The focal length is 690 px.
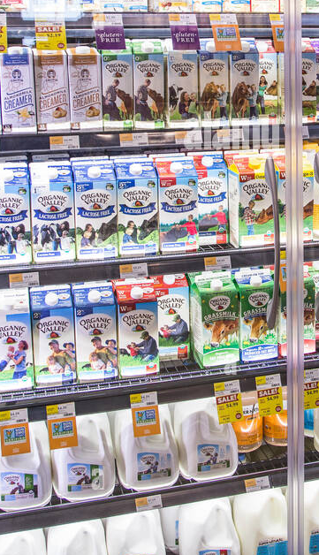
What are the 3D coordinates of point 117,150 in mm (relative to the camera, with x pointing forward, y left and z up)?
(2407, 148, 443)

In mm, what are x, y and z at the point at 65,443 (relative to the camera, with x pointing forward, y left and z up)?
(2071, 256, -454)

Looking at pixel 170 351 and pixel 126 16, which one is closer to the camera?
pixel 126 16

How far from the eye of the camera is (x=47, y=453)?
2249mm

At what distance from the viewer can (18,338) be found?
2127 mm

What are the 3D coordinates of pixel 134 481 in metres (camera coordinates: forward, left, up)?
(2.24, 0.07, -0.61)

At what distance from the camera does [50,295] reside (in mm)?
2150

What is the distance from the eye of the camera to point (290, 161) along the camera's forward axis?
1943 mm

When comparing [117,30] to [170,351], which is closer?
[117,30]

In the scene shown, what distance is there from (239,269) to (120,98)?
70cm

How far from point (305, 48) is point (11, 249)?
113cm

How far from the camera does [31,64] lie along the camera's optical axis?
1980mm

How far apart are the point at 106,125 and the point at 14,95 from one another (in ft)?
0.89

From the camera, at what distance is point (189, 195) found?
7.03 ft

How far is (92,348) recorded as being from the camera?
217 centimetres

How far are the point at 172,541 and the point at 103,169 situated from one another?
4.06ft

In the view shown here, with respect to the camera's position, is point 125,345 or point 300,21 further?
point 125,345

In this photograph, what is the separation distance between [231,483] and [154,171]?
97cm

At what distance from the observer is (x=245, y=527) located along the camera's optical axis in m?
2.30

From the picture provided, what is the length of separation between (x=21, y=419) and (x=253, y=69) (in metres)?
1.24

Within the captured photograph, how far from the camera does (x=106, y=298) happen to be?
2144mm
